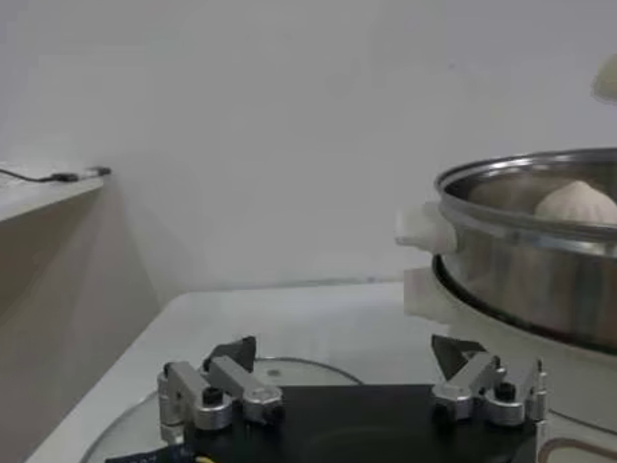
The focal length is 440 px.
Operator: Checking: how far is the steamer at (588, 291) from my camera right now (inches)? Tell me briefly.
Robot: About 9.1 inches from the camera.
Operator: How far is it from pixel (32, 98) over to the steamer at (588, 291) (inches)? Tell me briefly.
Robot: Best guess: 30.8 inches.
Operator: Tell me if pixel (185, 15) is beyond 60 inches from the camera.
Robot: no
Operator: What is the depth value of pixel (602, 55) (inches)? Tell me briefly.
Robot: Looks like 23.2 inches.
Operator: Give me the difference in range between pixel (27, 136) and pixel (517, 160), the first being farther. Give it in inches. Tell me briefly.
Robot: Around 11.1 inches deeper.
Operator: I need to know if pixel (366, 228) is closer than 15 inches to the camera.
Robot: no
